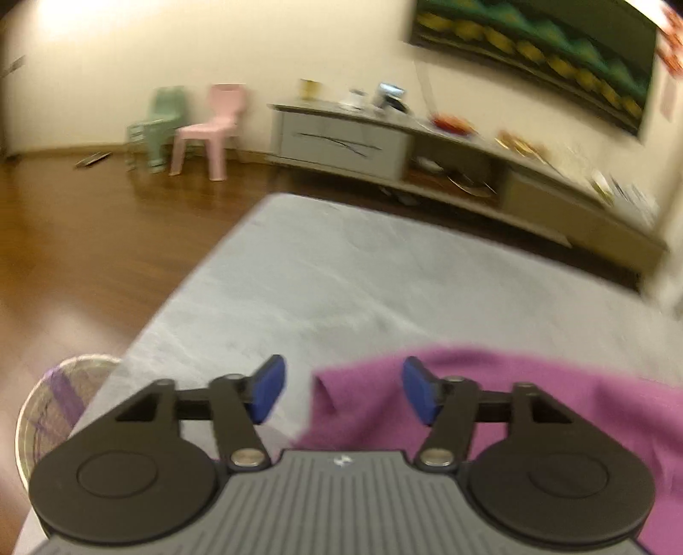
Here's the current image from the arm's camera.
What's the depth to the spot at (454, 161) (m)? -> 1.464
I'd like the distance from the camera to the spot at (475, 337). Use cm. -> 29.9
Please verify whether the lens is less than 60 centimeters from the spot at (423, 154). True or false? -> false
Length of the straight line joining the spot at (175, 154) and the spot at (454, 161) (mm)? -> 1582
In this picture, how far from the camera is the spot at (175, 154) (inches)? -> 62.3
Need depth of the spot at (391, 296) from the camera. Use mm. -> 331
